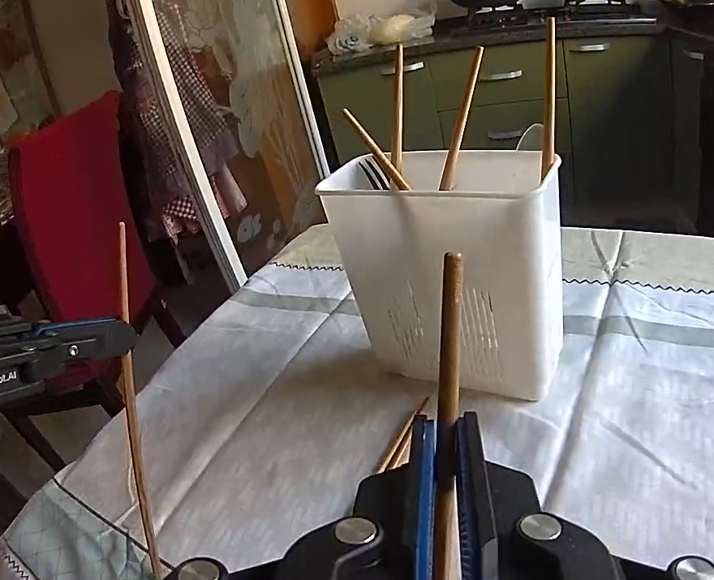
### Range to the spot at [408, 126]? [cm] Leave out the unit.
172.5

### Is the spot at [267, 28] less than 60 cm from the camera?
no

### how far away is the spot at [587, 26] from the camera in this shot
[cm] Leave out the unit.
137.8

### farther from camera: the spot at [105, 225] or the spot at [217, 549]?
spot at [105, 225]

